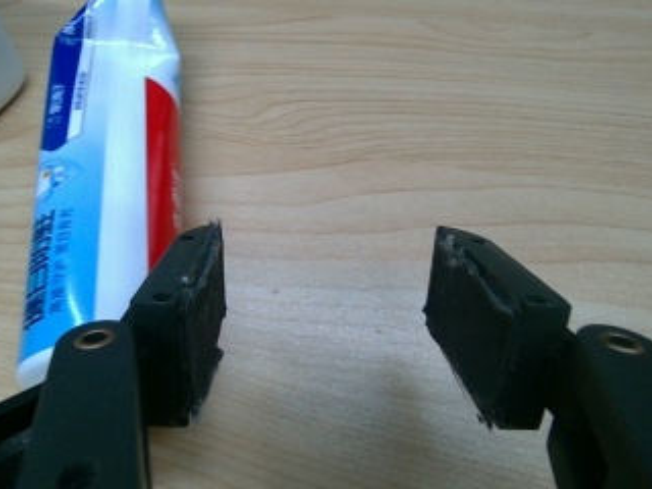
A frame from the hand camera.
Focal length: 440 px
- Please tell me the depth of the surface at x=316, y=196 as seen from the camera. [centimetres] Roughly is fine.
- 16 centimetres
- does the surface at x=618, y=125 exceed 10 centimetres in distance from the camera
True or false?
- true
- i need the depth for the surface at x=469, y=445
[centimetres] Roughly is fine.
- 12 centimetres
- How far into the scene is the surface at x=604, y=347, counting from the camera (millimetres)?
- 70 millimetres
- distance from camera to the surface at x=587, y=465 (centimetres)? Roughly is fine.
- 7 centimetres
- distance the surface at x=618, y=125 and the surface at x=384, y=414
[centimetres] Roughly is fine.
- 15 centimetres
